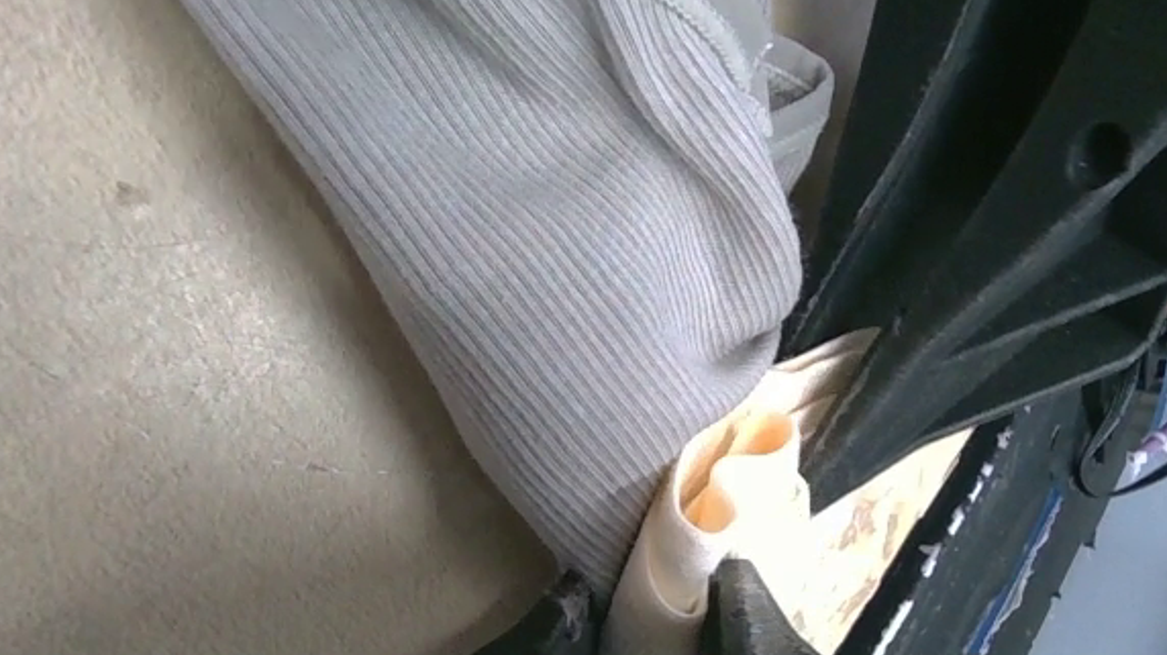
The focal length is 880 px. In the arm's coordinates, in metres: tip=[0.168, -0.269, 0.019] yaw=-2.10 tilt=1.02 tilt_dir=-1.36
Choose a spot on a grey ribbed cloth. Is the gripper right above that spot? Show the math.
Grey ribbed cloth: at (541, 103)
Going straight down, the gripper lands at: (606, 560)
Gap right in the image ≈ -0.029 m
Gap up in the image ≈ 0.073 m
Image right, in the arm's axes = (cos(yaw), sin(yaw)) = (cos(-2.10), sin(-2.10)) = (-0.505, -0.863)
Image up, in the arm's axes = (-sin(yaw), cos(yaw)) = (0.863, -0.505)
Move = gap right * image right + gap up * image up = -0.029 * (-0.505, -0.863) + 0.073 * (0.863, -0.505) = (0.078, -0.012) m
Target = tip + move = (0.168, -0.269) + (0.078, -0.012) = (0.246, -0.281) m
Distance to move = sqrt(0.078^2 + (-0.012)^2) = 0.079 m
Lined up (within 0.02 m)? 0.079 >= 0.02, so no
